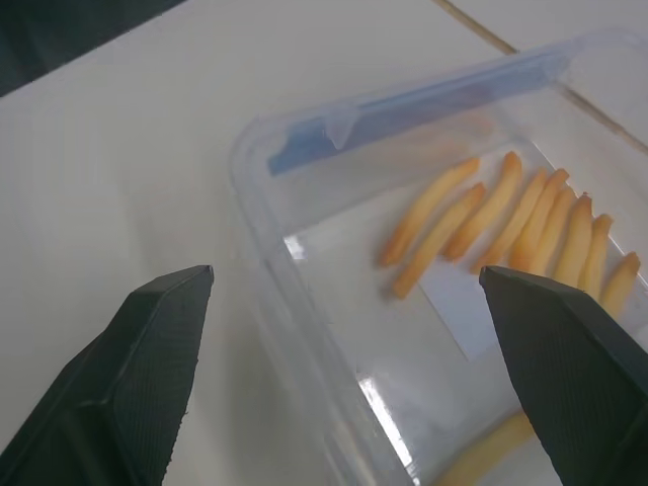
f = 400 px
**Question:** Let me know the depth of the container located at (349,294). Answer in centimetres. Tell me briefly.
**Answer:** The camera is 16.7cm from the container located at (349,294).

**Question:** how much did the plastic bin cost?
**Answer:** can't tell from the photo

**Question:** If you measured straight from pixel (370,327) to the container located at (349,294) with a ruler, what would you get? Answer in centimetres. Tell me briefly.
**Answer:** ~1.6cm

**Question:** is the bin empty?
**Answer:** no, there are things in it

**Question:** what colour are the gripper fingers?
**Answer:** black

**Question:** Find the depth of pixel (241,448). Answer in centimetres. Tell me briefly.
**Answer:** 13.3cm.

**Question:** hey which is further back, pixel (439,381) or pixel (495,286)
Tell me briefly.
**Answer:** The farther one is pixel (439,381).

